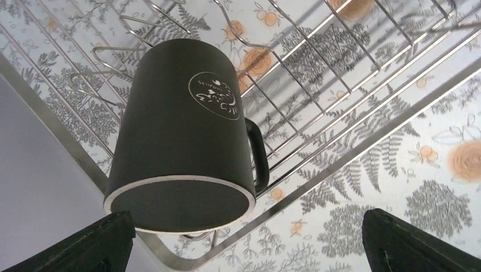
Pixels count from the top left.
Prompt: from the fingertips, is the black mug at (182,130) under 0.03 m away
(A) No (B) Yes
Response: A

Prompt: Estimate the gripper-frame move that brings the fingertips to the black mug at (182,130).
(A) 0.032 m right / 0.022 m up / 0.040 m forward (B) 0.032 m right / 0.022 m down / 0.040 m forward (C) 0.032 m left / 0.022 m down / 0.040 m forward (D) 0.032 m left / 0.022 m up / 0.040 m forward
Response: D

